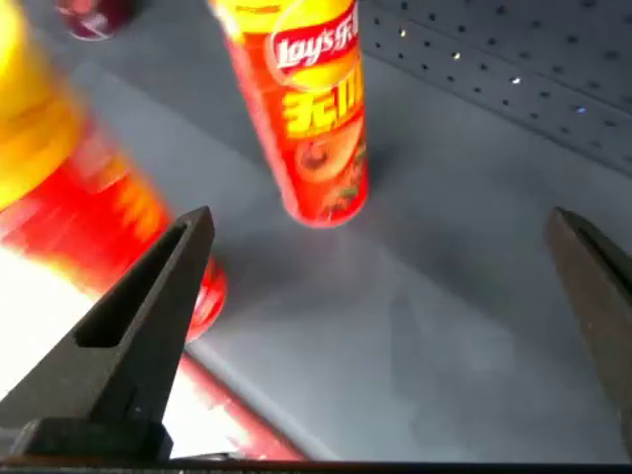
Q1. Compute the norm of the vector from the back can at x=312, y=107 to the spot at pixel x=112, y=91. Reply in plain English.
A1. About 11.7 in.

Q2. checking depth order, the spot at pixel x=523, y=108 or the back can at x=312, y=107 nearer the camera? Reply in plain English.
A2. The back can at x=312, y=107 is closer.

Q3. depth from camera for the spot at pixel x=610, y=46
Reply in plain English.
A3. Looks like 10.3 in.

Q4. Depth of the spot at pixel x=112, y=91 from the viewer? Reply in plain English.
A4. The depth is 17.0 in.

